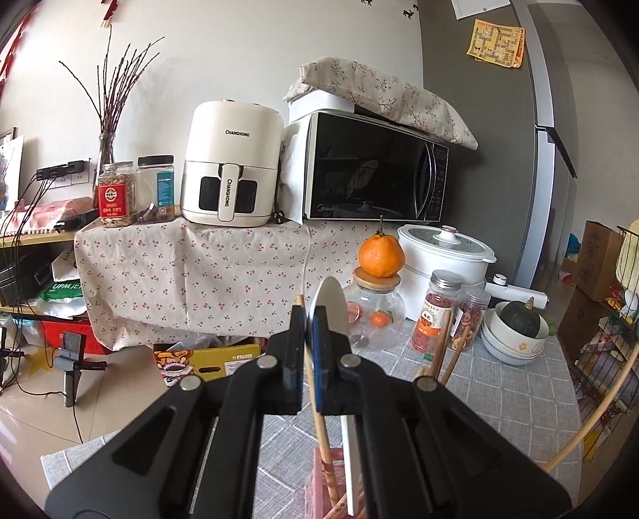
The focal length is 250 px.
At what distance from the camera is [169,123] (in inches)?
24.17

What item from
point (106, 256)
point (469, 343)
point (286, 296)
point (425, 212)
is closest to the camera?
point (469, 343)

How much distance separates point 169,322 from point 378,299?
457 mm

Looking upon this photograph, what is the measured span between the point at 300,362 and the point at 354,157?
52.7cm

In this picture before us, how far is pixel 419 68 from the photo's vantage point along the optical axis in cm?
81.8

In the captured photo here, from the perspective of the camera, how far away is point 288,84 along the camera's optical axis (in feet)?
2.29

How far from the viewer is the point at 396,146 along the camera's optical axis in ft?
1.83

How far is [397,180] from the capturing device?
60.2 centimetres

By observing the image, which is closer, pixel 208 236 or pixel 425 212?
pixel 208 236

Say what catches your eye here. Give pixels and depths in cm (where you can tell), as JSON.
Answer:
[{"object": "white spoon", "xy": [330, 305]}, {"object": "pink utensil holder", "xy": [317, 479]}, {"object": "microwave", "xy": [374, 167], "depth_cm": 55.8}]

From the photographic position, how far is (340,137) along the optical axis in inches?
19.48

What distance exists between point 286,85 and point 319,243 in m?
0.57

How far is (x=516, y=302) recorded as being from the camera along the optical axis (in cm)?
35.0

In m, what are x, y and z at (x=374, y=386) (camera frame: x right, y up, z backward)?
(0.019, -0.040, -0.063)

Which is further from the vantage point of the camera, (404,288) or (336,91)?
(404,288)

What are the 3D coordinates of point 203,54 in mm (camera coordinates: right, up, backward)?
(-348, 652, -561)

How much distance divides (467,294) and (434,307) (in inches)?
3.12

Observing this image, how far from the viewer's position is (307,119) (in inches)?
19.37
